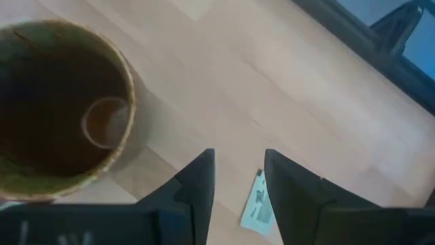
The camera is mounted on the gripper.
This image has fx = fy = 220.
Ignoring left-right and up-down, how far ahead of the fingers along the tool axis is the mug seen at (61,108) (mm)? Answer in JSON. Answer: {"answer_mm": 81}
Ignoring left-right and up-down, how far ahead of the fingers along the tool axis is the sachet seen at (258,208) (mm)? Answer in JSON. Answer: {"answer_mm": 92}
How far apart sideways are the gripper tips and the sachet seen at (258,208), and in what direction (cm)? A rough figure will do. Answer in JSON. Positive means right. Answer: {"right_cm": 4}
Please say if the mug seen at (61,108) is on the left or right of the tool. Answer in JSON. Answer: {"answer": "left"}
